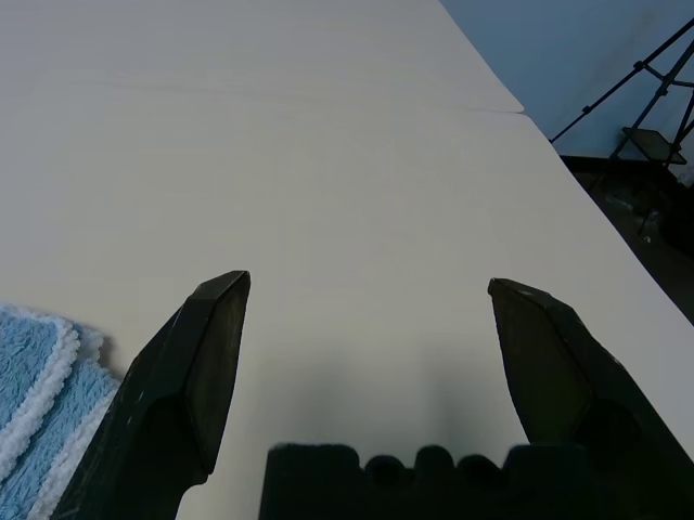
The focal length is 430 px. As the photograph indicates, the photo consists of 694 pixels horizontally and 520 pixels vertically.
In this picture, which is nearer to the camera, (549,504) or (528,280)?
(549,504)

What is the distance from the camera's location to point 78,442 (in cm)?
14.5

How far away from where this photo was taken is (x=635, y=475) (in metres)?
0.07

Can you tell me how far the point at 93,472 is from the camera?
0.200 ft

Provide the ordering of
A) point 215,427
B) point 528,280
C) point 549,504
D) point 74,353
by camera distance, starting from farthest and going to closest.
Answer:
1. point 528,280
2. point 74,353
3. point 215,427
4. point 549,504

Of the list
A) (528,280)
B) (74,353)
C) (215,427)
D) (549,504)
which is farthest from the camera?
(528,280)

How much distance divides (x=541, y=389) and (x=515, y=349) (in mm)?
15

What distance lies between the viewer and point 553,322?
0.296 feet

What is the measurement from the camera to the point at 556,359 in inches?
3.40

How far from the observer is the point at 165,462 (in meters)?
0.07

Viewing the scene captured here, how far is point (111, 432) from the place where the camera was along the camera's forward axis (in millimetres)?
67

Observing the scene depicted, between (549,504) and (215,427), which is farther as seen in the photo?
(215,427)

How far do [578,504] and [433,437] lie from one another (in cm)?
13.6

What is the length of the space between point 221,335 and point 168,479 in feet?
0.10

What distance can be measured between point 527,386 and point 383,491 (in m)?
0.06

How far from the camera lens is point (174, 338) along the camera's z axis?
0.09m

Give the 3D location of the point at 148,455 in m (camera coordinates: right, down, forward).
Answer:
(-0.031, 0.032, 0.069)

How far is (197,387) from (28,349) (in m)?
0.12

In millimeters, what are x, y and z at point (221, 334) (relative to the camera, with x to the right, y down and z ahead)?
(-28, 17, 99)

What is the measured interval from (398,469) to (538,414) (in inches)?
1.83

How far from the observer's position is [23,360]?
15.8 cm

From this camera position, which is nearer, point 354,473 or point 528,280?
point 354,473

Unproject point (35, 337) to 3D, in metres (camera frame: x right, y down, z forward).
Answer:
(-0.119, 0.030, 0.165)
